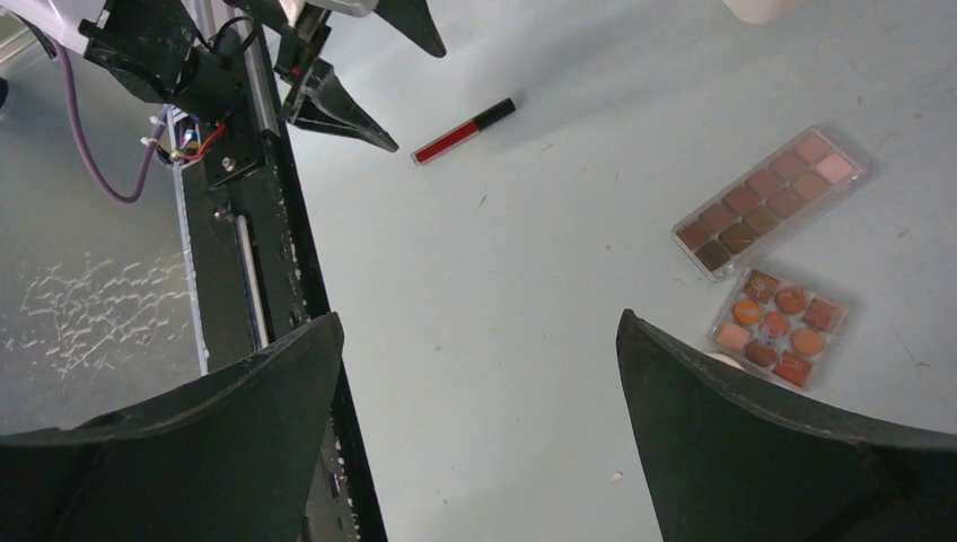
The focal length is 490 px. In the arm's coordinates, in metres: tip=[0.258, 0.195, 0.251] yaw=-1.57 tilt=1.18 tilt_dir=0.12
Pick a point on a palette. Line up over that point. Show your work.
Palette: at (808, 172)
Where the gripper would land: (567, 375)
Gap right in the picture ≈ 0.185 m
Gap up in the picture ≈ 0.141 m
Picture right, in the arm's axes = (cos(yaw), sin(yaw)) = (cos(-1.57), sin(-1.57)) = (0.001, -1.000)
Picture up, in the arm's axes = (-sin(yaw), cos(yaw)) = (1.000, 0.001)
Move = gap right * picture right + gap up * picture up = 0.185 * (0.001, -1.000) + 0.141 * (1.000, 0.001) = (0.141, -0.185) m
New position = tip + move = (0.258, 0.195) + (0.141, -0.185) = (0.399, 0.010) m
Distance to move = sqrt(0.141^2 + (-0.185)^2) = 0.233 m
Lined up before moving (within 0.02 m)? 0.233 >= 0.02, so no
